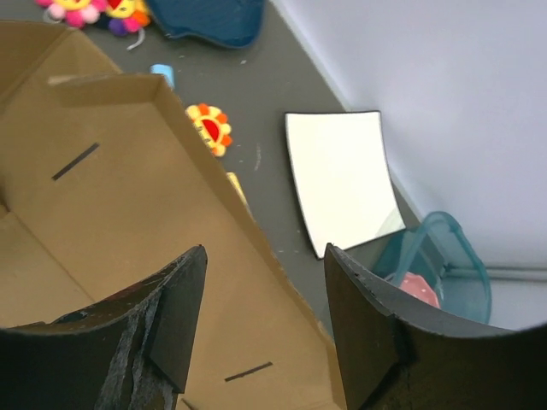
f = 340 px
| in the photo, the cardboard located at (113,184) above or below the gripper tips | above |
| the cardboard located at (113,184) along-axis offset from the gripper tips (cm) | 11 |
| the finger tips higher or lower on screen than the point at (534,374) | higher |
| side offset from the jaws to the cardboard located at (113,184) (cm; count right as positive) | -13 |
